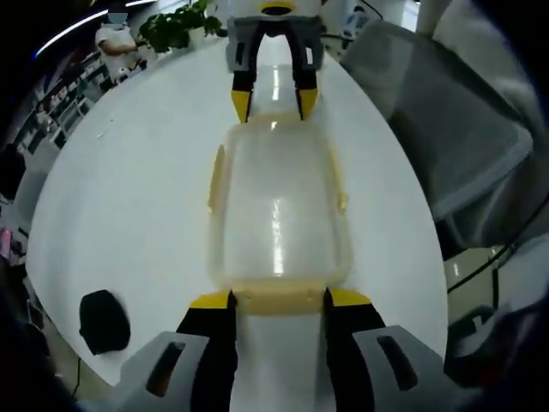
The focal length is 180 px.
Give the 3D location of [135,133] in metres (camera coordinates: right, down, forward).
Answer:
(-0.259, -0.132, 0.230)

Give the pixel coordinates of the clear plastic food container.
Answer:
[277, 210]

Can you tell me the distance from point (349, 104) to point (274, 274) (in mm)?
260

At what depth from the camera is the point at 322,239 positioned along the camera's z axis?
0.142 meters

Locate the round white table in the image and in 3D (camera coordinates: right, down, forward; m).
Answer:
(129,197), at (-0.182, -0.011, 0.166)

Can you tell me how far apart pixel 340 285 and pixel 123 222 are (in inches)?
9.04

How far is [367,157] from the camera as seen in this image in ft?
0.600

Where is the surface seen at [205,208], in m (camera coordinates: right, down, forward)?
(-0.068, 0.001, 0.157)

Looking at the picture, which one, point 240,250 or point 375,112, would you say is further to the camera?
point 375,112

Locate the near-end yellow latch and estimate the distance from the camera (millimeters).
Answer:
[279,298], 112 millimeters

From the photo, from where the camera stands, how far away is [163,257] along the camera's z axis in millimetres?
136

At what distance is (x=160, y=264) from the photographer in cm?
13.2

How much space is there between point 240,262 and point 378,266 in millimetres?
113

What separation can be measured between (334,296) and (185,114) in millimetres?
303

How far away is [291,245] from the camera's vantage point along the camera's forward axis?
141 mm

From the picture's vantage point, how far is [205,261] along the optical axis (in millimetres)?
135

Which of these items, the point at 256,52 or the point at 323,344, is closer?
the point at 323,344

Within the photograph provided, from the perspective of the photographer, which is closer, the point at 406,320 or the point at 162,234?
the point at 406,320

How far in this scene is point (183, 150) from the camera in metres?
0.195

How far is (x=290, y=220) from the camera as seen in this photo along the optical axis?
150mm
